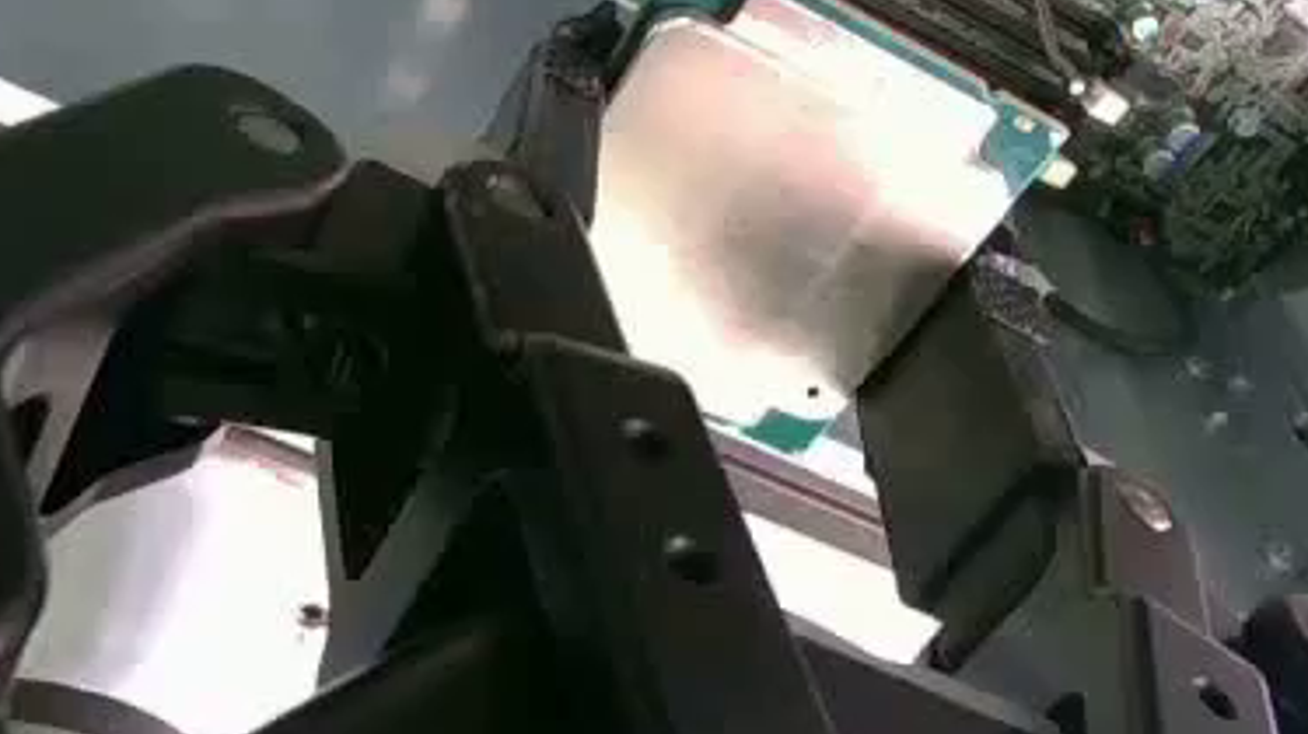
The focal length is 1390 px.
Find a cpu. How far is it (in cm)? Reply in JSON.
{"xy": [788, 200], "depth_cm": 14.8}
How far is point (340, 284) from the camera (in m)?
0.107
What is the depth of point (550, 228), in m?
0.114
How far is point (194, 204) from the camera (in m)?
0.095
